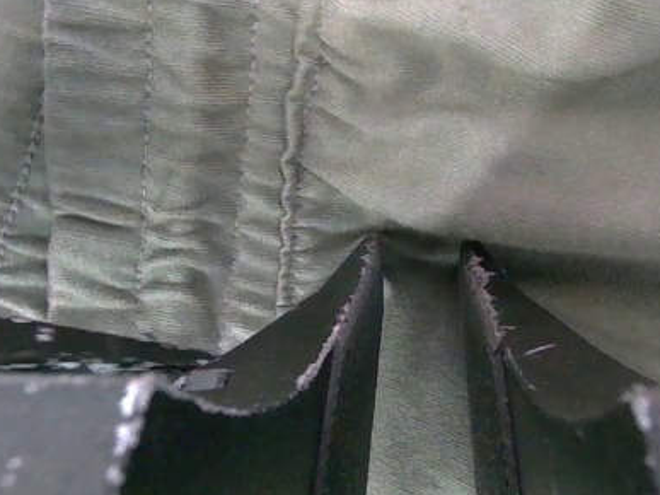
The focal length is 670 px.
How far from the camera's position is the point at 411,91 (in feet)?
0.414

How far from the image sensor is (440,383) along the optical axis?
0.138 m

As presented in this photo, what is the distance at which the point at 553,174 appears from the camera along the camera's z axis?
0.386ft

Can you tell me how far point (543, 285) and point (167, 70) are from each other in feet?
0.298

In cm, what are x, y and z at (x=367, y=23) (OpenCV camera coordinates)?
(0.7, -4.4, 12.3)

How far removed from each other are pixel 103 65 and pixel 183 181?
30 millimetres

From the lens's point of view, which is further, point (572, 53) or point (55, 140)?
point (55, 140)

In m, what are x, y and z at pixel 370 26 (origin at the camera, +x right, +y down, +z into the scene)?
(0.007, -0.043, 0.123)

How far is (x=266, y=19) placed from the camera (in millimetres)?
132

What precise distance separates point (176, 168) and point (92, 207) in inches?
0.95

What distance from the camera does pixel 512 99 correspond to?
4.64 inches

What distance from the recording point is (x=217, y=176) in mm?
148

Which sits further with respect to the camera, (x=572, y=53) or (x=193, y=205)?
(x=193, y=205)

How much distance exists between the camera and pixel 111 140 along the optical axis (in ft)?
0.497

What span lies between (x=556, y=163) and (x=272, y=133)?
6.1cm

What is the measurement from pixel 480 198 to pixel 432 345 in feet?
0.112

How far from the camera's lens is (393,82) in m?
0.127

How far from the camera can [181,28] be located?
5.36 inches

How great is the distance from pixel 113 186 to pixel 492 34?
9.2 cm

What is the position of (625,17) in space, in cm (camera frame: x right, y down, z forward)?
(5.0, -4.0, 10.4)
